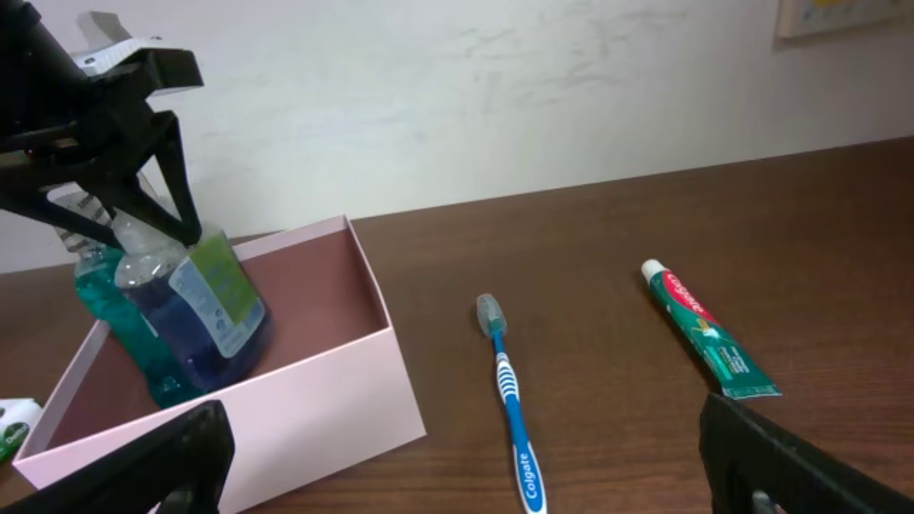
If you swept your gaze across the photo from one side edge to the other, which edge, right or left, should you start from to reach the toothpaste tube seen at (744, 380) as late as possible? left
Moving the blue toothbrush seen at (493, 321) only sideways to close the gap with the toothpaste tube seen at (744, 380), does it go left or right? right
